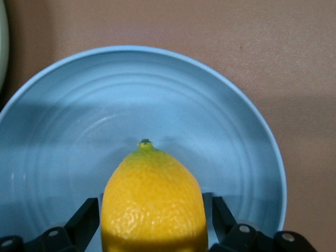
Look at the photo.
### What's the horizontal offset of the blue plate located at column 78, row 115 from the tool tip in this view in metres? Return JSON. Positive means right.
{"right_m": -0.050}

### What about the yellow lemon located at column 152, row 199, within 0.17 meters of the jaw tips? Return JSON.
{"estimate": true}

